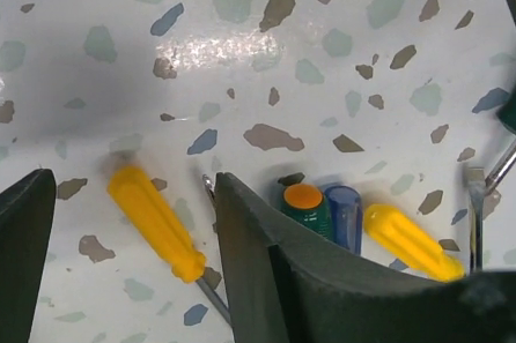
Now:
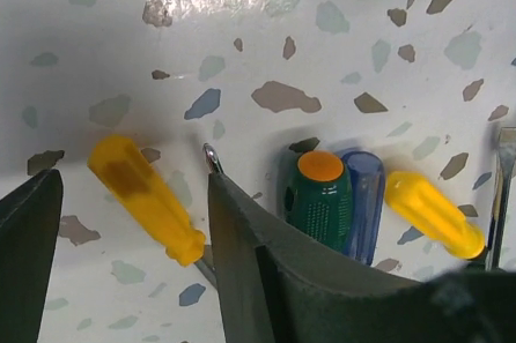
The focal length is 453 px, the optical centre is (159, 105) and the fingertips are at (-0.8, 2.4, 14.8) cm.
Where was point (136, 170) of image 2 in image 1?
[146, 196]
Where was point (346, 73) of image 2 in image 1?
[324, 118]
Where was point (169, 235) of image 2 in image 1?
[174, 254]
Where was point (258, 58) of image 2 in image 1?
[248, 104]
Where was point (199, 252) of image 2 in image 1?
[201, 271]
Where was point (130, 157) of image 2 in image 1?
[141, 185]
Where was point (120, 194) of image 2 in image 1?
[133, 217]
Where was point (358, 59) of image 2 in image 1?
[333, 106]
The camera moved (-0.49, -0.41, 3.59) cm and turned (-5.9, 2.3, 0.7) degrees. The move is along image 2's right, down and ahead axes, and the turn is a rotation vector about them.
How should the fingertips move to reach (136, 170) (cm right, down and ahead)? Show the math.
Same point in image 1: (146, 196)
Lens distortion: small
With the camera's turn undone = (146, 196) rotated by (5.9, -2.3, -0.7) degrees = (129, 149)
Parallax in y = 149 − 170 = -21 px
Pixels from centre = 149 − 105 = 44 px
Depth = (focal length × move down − pixels from centre × move ahead) ÷ parallax = (453 × (-0.41) − 44 × 3.59) ÷ (-21) = (-185.73 − 157.96) ÷ (-21) = -343.69 ÷ (-21) = 16.4 cm
Right of the camera = (x − centre x) × depth ÷ focal length = (136 − 159) × 16.4 ÷ 453 = -0.8 cm
Down from the camera = (y − centre y) × depth ÷ focal length = (170 − 105) × 16.4 ÷ 453 = 2.4 cm
Offset = (right, down, depth) − fingertips = (-0.8, 2.4, 16.4) − (-0.8, 2.4, 14.8) = (0.0, 0.0, 1.6) cm
Would the fingertips close on that exact spot? maybe
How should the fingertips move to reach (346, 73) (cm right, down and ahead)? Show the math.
Same point in image 1: (324, 118)
Lens distortion: small
With the camera's turn undone = (324, 118) rotated by (5.9, -2.3, -0.7) degrees = (304, 70)
Parallax in x = 304 − 346 = -42 px
Pixels from centre = 304 − 159 = 145 px
Depth = (focal length × move right − pixels from centre × move ahead) ÷ parallax = (453 × (-0.49) − 145 × 3.59) ÷ (-42) = (-221.97 − 520.55) ÷ (-42) = -742.52 ÷ (-42) = 17.7 cm
Right of the camera = (x − centre x) × depth ÷ focal length = (346 − 159) × 17.7 ÷ 453 = 7.3 cm
Down from the camera = (y − centre y) × depth ÷ focal length = (73 − 105) × 17.7 ÷ 453 = -1.3 cm
Offset = (right, down, depth) − fingertips = (7.3, -1.3, 17.7) − (-0.8, 2.4, 14.8) = (8.1, -3.7, 2.9) cm
Would the fingertips close on that exact spot? no
